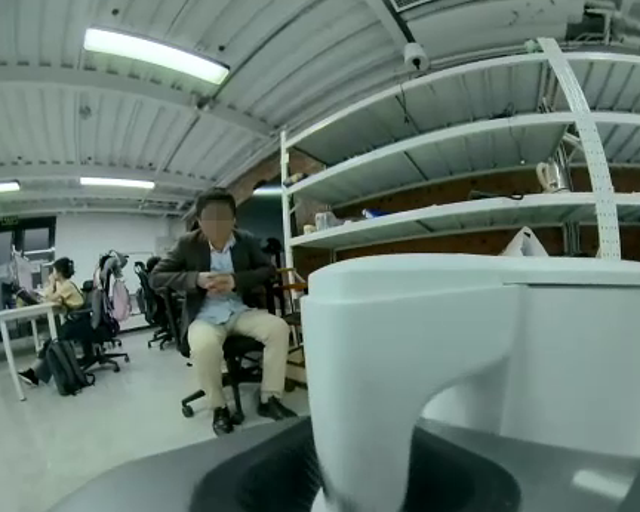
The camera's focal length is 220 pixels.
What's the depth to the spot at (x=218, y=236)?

1.070 m

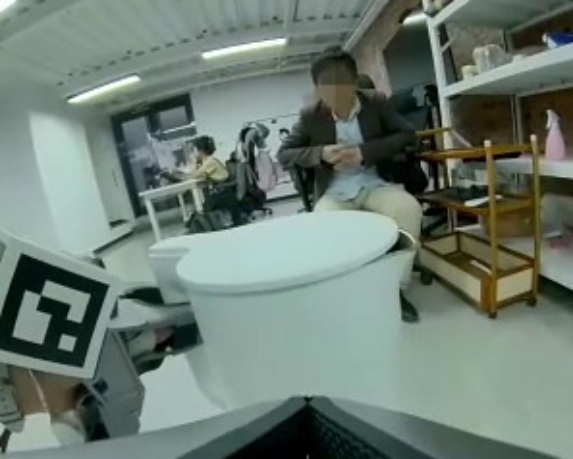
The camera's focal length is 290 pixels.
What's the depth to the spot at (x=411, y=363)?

0.917 m

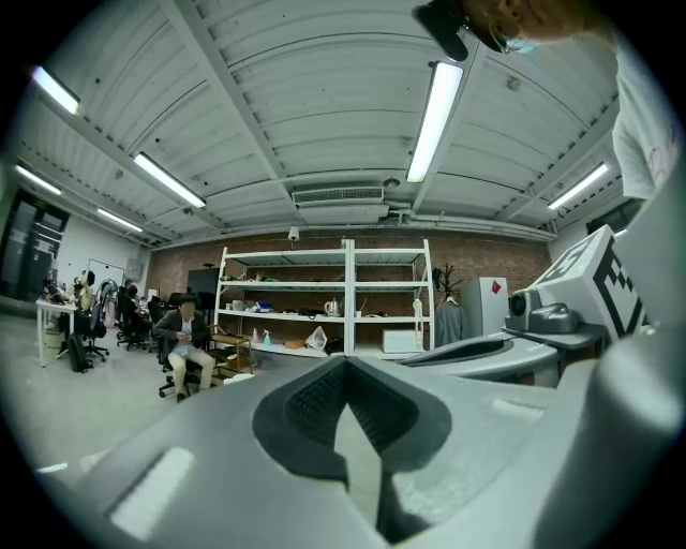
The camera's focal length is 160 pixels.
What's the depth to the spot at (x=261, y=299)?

2.563 m

